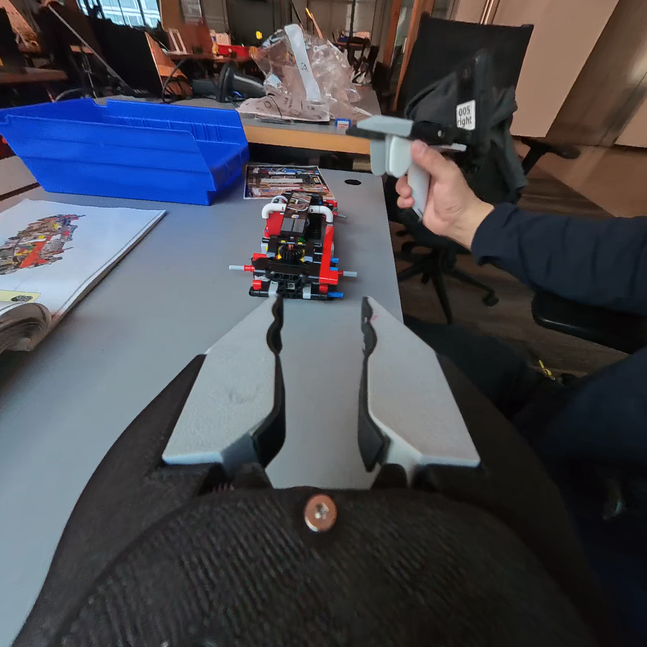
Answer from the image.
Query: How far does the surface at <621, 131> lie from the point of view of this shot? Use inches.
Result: 164 in
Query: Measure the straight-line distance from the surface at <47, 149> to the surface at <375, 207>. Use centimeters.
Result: 49 cm
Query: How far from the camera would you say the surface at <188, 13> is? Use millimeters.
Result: 4884 mm
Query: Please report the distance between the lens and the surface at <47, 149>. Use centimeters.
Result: 39 cm
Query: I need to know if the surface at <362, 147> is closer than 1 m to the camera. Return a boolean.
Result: true
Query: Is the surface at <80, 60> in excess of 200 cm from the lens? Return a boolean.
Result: true
